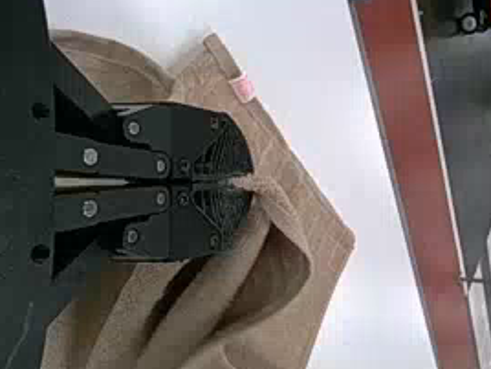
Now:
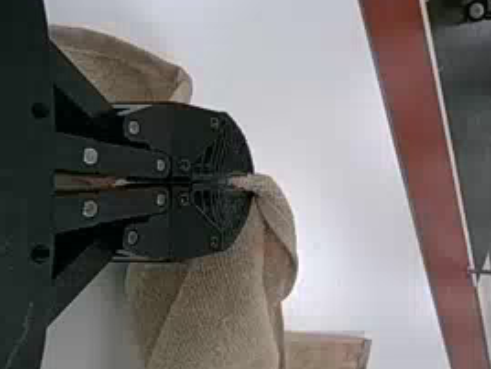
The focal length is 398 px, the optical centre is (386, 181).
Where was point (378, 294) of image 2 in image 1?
[368, 295]
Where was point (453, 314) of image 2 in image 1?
[444, 322]
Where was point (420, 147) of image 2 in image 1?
[412, 157]
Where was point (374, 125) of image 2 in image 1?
[366, 136]
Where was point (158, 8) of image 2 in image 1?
[174, 33]
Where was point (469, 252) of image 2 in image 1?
[461, 260]
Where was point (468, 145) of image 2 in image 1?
[459, 155]
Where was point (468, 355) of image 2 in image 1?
[458, 363]
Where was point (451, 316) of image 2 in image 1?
[442, 324]
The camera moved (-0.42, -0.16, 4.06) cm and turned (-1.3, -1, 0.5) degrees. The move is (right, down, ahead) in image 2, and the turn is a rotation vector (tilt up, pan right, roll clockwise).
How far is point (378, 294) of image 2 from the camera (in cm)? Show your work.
In image 1: (368, 295)
Lens distortion: small
Corrected for the turn = (368, 295) rotated by (1.3, 1, -0.5) degrees = (376, 285)
Parallax in y = 285 - 294 = -9 px, too small to triangulate
Depth ≈ 59.7 cm
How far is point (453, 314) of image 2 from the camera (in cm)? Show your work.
In image 1: (444, 322)
Lens distortion: small
Corrected for the turn = (444, 322) rotated by (1.3, 1, -0.5) degrees = (452, 312)
Parallax in y = 312 - 314 = -2 px, too small to triangulate
Depth ≈ 332.8 cm
